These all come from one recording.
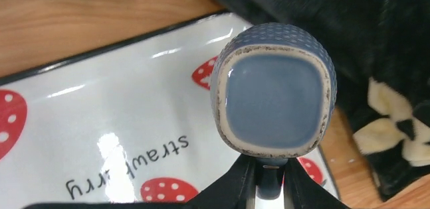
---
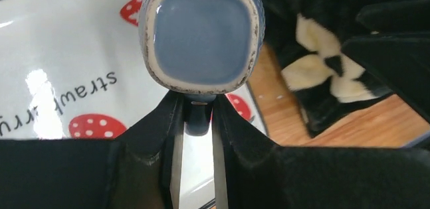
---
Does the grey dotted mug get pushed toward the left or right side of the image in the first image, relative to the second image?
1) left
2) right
2

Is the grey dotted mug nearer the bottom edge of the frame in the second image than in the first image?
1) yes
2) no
2

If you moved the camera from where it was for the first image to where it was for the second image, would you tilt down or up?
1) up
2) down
2

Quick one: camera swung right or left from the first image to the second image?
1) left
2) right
2

